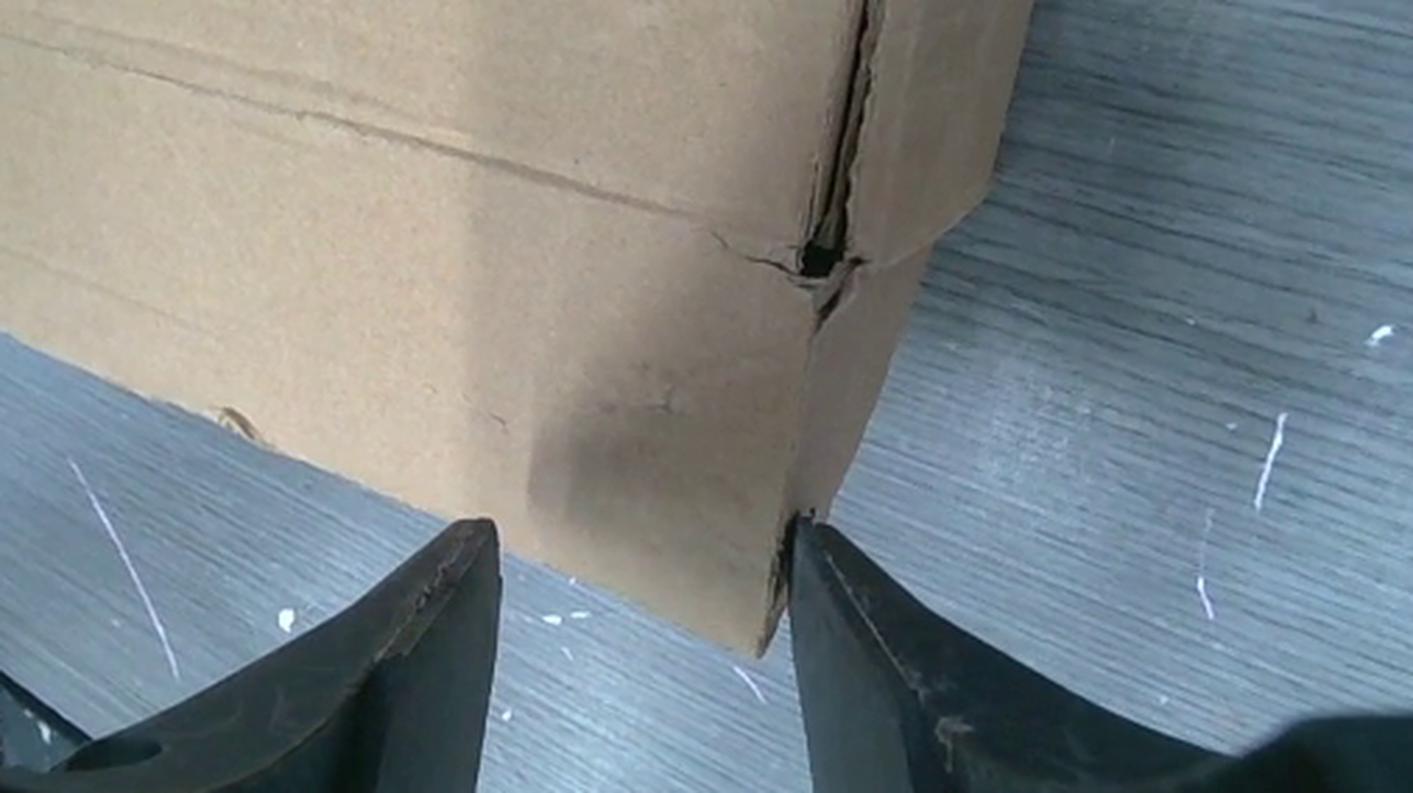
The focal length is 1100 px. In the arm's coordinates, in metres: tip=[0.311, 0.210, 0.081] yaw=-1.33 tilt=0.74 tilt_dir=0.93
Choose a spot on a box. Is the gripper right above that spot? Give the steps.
Box: at (481, 113)
Spot straight below the gripper: (636, 535)
Gap right in the picture ≈ -0.022 m
Gap up in the picture ≈ 0.055 m
Picture right, in the arm's axes = (cos(yaw), sin(yaw)) = (cos(-1.33), sin(-1.33)) = (0.238, -0.971)
Picture up, in the arm's axes = (-sin(yaw), cos(yaw)) = (0.971, 0.238)
Move = gap right × picture right + gap up × picture up = -0.022 × (0.238, -0.971) + 0.055 × (0.971, 0.238) = (0.048, 0.034) m
New position = tip + move = (0.311, 0.210) + (0.048, 0.034) = (0.359, 0.244) m
Length of the move = √(0.048² + 0.034²) = 0.059 m
Lined up (within 0.02 m)? 0.059 ≥ 0.02, so no
